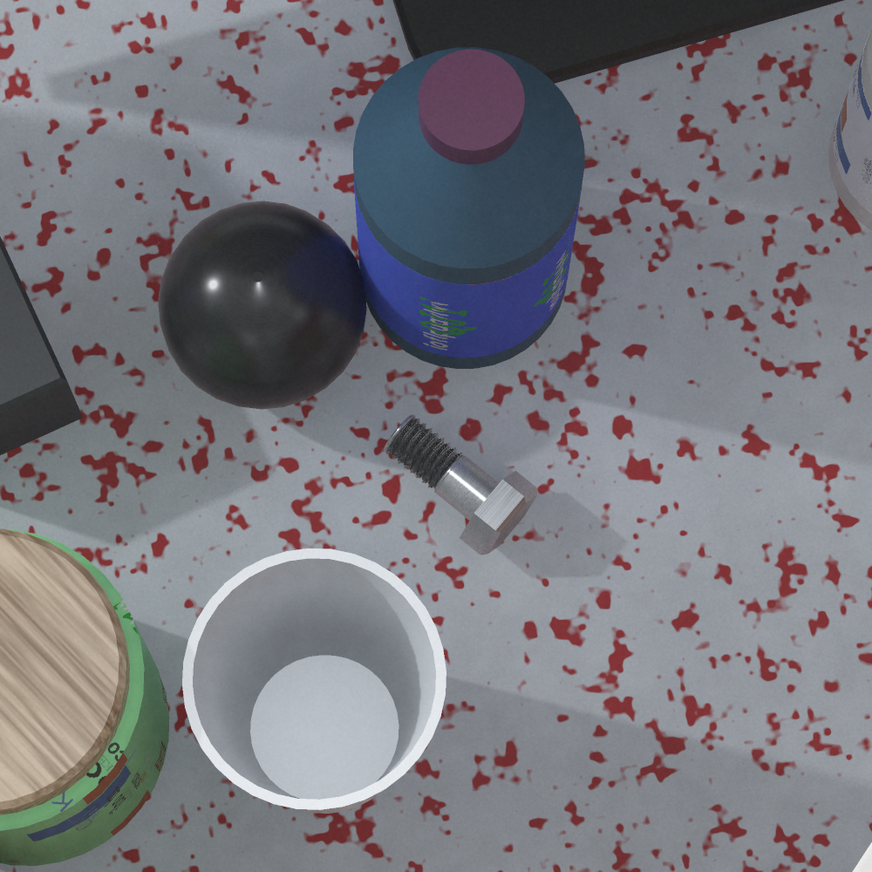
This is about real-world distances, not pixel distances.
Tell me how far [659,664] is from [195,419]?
171 millimetres

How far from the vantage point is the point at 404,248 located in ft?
3.199

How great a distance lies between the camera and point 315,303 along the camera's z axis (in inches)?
40.66

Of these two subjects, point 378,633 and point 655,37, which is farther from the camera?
point 655,37

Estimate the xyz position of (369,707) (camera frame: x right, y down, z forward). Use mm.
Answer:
(-21, 87, 1061)

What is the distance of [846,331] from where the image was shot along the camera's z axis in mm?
1094

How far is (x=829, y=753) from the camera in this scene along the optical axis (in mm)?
1063

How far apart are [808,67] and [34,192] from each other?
26.3cm

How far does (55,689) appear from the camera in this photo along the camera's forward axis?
940 millimetres

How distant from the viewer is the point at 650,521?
3.542ft

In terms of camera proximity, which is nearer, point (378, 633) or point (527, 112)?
point (527, 112)

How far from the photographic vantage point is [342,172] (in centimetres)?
110.6

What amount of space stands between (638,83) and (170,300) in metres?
0.184

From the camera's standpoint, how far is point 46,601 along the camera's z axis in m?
0.946

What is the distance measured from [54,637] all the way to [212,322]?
0.439ft

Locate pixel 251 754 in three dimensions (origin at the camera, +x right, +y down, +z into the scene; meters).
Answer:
(-0.058, 0.101, 1.049)

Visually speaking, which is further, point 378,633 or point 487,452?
point 487,452
